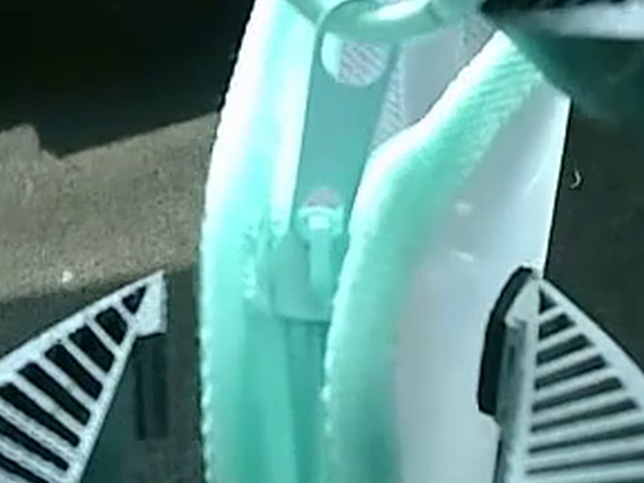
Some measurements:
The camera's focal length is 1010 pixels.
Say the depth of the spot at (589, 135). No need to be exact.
approximately 0.39 meters

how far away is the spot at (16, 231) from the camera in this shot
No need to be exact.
approximately 0.35 meters

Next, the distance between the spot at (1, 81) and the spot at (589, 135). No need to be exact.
approximately 0.23 meters

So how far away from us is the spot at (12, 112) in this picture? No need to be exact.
approximately 0.38 meters

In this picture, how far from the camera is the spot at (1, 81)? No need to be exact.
approximately 0.39 meters

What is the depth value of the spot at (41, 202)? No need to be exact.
approximately 0.36 meters

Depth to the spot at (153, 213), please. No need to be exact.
approximately 0.36 meters

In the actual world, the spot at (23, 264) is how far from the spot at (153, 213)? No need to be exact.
approximately 0.05 meters

